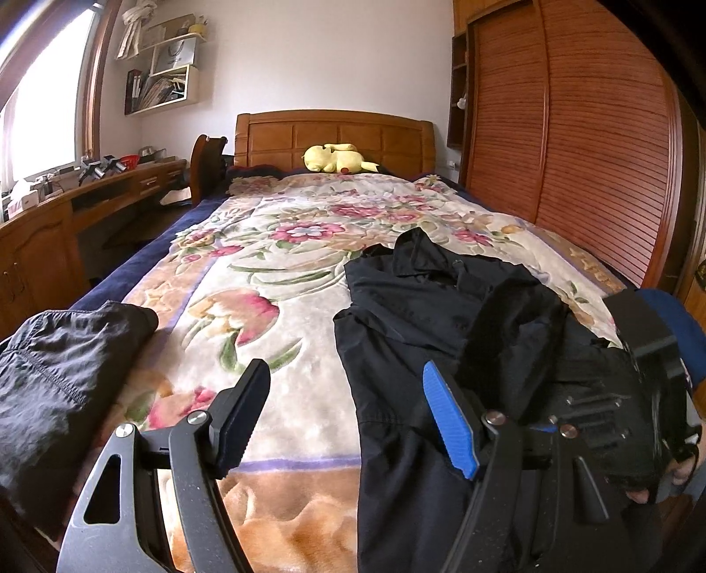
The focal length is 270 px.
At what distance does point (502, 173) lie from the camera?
116.0 centimetres

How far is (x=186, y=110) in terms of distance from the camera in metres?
1.320

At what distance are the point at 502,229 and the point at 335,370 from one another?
78.0 cm

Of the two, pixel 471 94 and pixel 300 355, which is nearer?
pixel 300 355

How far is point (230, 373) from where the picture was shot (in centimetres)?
27.2

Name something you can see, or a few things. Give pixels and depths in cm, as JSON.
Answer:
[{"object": "large black jacket", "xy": [424, 309], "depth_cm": 37.9}]

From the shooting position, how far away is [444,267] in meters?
0.532

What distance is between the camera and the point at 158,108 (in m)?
1.174

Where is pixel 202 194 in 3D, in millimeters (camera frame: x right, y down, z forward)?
(-647, -459, 1050)

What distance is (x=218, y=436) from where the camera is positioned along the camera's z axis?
6.3cm

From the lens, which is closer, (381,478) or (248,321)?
(381,478)

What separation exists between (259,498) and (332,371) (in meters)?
0.161

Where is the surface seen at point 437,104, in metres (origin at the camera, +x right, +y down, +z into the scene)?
(0.681, -1.410, 1.552)

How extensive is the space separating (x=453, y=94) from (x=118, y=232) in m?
2.309

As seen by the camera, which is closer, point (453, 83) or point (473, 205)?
point (473, 205)

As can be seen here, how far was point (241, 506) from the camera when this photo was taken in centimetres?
13.6

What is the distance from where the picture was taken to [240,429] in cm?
7.2

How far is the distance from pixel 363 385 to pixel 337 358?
58 mm
